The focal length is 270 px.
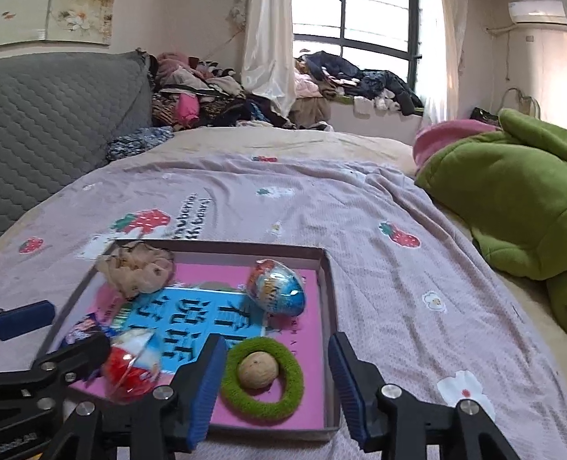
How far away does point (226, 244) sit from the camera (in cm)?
34.8

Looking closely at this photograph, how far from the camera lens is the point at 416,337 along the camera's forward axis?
254mm

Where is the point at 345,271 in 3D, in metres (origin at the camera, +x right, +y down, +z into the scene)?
(0.082, 0.054, 0.353)

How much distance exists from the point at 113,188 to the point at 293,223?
480 millimetres

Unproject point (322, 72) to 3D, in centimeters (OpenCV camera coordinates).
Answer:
(38.7, -161.1, 240.7)

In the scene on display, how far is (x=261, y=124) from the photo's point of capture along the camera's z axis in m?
1.680

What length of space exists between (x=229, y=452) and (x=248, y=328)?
0.428 feet

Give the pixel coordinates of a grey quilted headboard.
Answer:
[16, 115]

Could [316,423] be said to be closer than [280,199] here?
Yes

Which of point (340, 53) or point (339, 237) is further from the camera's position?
point (340, 53)

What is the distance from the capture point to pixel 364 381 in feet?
0.258

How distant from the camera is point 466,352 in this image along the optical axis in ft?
0.754

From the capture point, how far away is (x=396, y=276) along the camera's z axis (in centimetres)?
33.9

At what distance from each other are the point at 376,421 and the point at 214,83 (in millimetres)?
2081

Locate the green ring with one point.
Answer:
(264, 381)

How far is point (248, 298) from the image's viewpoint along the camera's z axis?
30.2 cm

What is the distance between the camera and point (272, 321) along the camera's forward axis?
27.5 cm

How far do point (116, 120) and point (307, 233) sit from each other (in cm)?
119.7

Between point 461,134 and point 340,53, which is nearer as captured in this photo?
point 461,134
